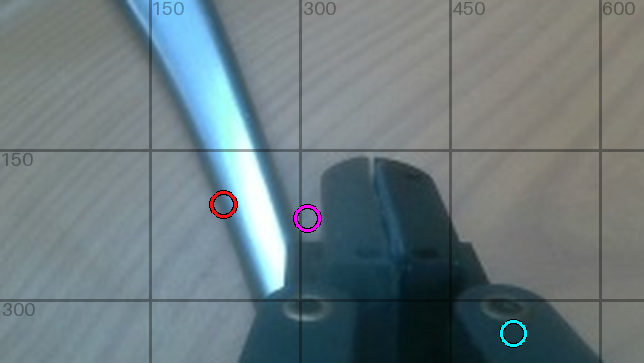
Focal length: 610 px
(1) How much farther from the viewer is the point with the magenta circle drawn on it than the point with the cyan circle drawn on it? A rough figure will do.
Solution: Approximately 3 cm.
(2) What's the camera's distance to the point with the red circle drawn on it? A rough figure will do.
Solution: The depth is 11 cm.
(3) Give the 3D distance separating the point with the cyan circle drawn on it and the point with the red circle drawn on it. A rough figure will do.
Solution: 6 cm
